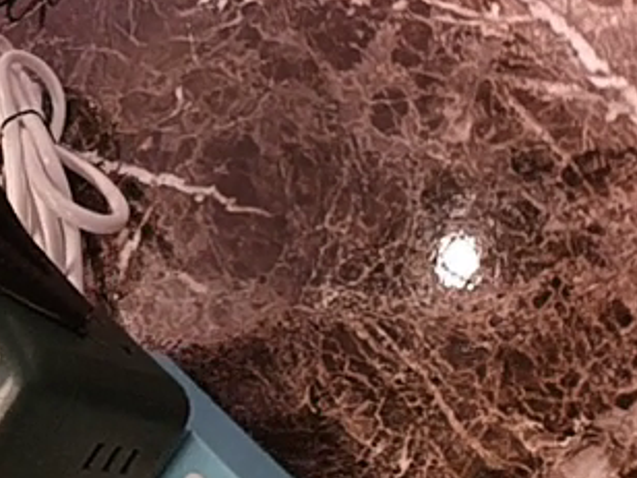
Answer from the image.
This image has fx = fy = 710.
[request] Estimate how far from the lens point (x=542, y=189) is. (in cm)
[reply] 19.9 cm
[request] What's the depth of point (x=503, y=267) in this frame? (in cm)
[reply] 19.7 cm
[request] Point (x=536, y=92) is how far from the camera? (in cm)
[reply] 21.1 cm
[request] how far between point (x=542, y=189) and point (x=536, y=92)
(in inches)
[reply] 1.3 in
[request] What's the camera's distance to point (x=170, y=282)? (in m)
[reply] 0.262 m
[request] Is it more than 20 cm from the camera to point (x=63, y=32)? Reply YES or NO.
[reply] YES
